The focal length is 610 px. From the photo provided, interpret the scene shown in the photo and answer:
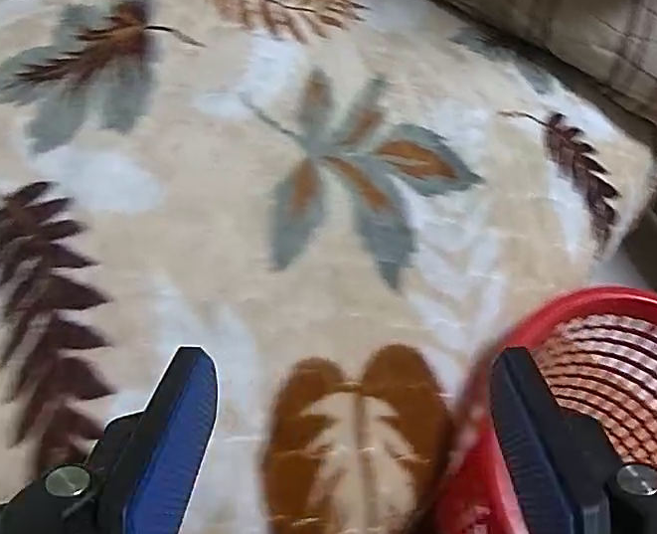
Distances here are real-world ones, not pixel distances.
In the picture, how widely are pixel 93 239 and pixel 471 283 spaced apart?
0.639 ft

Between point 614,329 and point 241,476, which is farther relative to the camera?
point 614,329

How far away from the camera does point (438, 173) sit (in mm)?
363

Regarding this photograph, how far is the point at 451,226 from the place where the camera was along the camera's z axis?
342 mm

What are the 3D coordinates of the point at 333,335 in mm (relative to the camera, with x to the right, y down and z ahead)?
(2, 31, 278)

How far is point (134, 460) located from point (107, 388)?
15.6 cm

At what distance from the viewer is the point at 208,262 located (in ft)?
0.918

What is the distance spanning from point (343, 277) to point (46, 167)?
16.1cm

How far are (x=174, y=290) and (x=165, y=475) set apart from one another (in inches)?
7.21

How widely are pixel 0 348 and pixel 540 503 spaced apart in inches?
8.52

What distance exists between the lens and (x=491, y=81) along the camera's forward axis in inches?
17.26

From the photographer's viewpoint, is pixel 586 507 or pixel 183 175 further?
pixel 183 175

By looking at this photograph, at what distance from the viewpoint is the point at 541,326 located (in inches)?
11.79

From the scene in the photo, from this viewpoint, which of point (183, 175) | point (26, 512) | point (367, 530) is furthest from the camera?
point (183, 175)

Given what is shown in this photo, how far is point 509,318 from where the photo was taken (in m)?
0.323

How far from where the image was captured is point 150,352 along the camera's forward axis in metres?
0.244

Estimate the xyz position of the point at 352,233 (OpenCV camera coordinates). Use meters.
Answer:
(0.012, -0.017, 0.317)

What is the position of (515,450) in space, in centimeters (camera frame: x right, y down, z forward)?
(3.0, 3.0, 9.3)

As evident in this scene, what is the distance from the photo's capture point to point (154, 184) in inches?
11.72

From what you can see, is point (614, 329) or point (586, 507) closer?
point (586, 507)

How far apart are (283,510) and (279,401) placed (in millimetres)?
47

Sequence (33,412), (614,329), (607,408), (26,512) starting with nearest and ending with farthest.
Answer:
(26,512) < (33,412) < (614,329) < (607,408)

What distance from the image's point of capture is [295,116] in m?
0.361
